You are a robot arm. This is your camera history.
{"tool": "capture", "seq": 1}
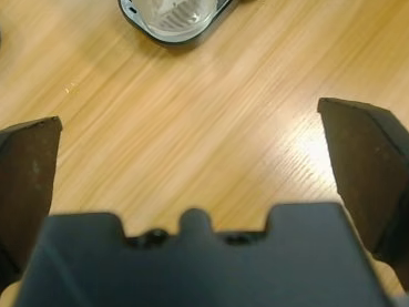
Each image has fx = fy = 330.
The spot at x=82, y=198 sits 267 mm from the camera.
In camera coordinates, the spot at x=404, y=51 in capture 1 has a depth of 285 mm.
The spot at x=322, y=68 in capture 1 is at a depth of 284 mm.
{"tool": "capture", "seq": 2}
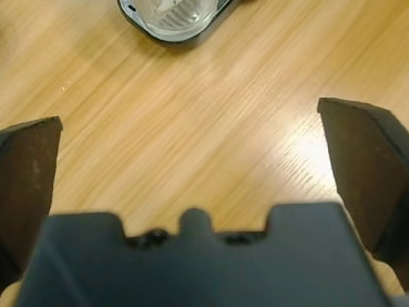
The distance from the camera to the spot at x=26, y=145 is 94 mm.
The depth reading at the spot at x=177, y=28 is 242 mm.
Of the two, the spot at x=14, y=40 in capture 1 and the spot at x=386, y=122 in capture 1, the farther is the spot at x=14, y=40 in capture 1.
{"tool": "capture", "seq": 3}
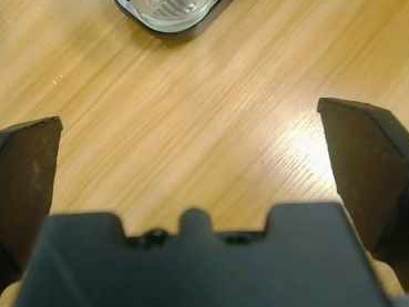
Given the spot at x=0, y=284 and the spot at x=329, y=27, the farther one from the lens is the spot at x=329, y=27.
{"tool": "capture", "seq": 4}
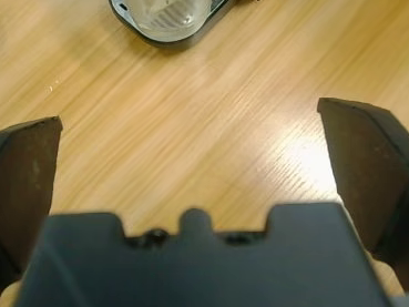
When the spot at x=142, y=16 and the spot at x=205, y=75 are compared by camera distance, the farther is the spot at x=205, y=75.
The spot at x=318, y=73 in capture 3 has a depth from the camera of 269 mm.
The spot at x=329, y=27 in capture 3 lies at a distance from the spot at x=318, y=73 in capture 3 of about 43 mm.
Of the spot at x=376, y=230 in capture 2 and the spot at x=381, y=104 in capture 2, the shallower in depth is the spot at x=376, y=230 in capture 2.
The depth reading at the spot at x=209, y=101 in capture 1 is 280 mm.
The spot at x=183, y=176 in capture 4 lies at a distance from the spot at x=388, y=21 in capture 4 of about 224 mm.
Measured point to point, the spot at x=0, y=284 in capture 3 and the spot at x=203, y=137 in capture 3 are 188 mm apart.
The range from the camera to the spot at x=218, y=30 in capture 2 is 286 mm.
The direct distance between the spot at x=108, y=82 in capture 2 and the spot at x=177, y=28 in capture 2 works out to 79 mm.
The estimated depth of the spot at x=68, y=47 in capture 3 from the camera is 270 mm.
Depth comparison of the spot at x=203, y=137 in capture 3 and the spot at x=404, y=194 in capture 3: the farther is the spot at x=203, y=137 in capture 3.
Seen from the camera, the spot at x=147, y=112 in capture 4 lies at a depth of 267 mm.
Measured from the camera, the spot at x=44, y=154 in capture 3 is 108 mm away.
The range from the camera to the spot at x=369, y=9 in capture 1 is 292 mm.
